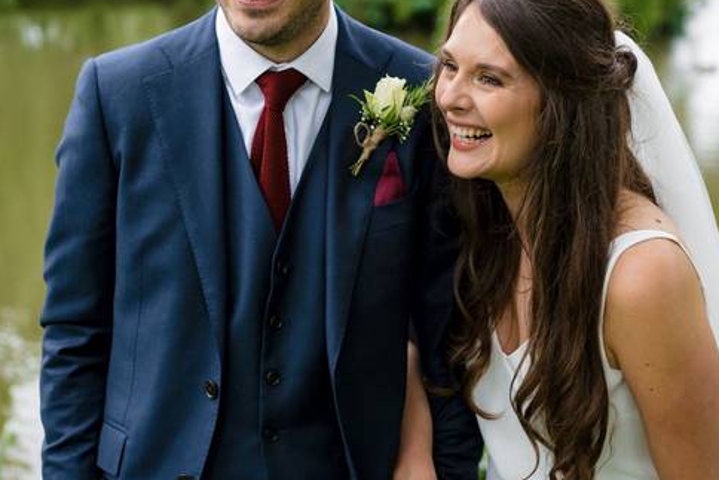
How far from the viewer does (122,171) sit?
2.02m

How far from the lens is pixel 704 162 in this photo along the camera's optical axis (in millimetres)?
9863

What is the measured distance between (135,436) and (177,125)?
1.63 feet

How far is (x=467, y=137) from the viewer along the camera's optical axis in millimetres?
1969

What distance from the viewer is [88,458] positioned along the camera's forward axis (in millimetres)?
2106

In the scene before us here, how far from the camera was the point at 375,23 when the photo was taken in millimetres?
15395

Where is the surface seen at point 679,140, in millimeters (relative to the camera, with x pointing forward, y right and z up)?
(2142, 543, 169)

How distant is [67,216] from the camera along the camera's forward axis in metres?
2.04

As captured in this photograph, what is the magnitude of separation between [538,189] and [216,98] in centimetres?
53

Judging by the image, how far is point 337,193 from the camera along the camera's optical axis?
201 centimetres

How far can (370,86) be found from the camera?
2108mm

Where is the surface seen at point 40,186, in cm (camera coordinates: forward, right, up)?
(906, -227, 38)

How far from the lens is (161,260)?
200 centimetres

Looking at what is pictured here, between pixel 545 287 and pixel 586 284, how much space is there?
0.27 ft

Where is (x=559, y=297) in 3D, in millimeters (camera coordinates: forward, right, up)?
(1942, 305, -88)

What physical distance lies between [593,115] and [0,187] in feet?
25.1

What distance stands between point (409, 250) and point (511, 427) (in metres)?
0.34

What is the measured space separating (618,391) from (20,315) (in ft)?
17.9
